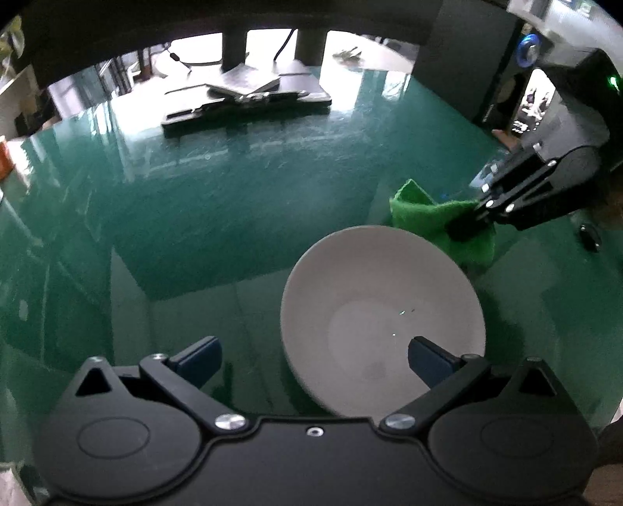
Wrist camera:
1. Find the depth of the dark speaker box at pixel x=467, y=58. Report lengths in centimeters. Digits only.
35.8
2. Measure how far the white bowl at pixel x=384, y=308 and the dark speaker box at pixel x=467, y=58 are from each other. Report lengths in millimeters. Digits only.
497
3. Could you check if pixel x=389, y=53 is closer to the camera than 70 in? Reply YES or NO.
YES
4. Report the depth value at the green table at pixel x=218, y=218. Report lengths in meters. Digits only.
0.224
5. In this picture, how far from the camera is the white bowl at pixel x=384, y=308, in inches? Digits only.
6.2
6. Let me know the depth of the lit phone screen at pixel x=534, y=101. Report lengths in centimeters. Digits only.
35.8
